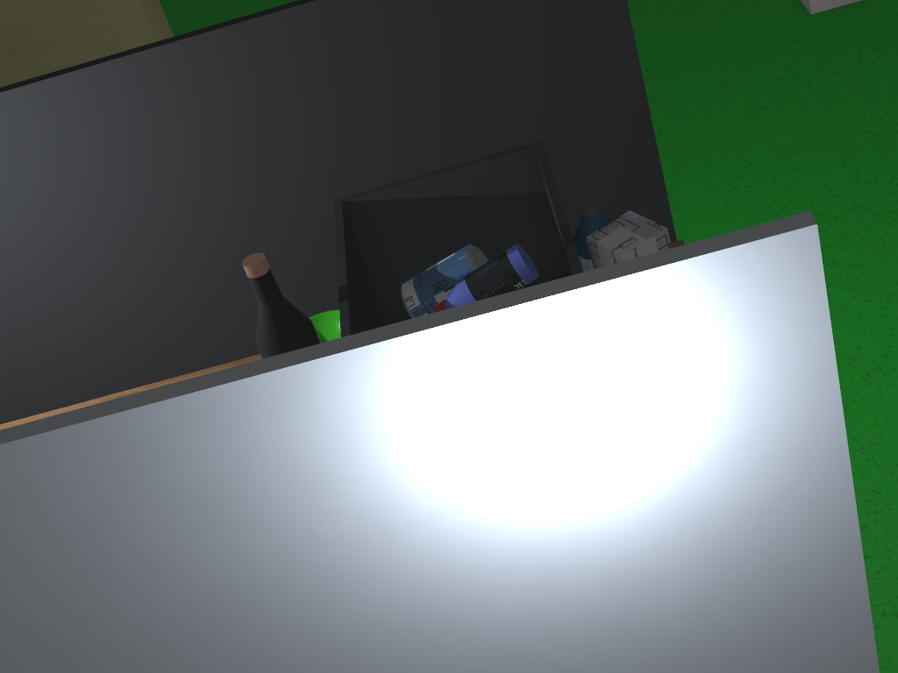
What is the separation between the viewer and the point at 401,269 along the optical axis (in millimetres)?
2054

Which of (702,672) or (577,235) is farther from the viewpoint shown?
(577,235)

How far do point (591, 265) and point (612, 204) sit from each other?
359 mm

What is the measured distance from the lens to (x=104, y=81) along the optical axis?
2.07 metres

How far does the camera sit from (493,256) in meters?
2.06

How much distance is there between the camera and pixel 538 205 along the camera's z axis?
2.01 meters

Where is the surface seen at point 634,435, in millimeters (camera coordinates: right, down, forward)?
(153, 82, 1178)

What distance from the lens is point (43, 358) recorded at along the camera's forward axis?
2336mm

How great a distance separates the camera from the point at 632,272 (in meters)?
1.09

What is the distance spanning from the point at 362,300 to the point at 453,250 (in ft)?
0.64

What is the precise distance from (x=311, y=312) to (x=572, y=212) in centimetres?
45.2

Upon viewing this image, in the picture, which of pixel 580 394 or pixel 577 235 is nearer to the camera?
pixel 580 394

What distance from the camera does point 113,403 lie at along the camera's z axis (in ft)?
3.72

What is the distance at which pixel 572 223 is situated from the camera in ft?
7.45

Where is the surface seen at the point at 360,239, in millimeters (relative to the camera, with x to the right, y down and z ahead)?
(-125, -137, 2020)

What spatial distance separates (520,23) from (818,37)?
195.6cm

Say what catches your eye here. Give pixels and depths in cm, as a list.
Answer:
- bottle (493, 279): 174.4 cm
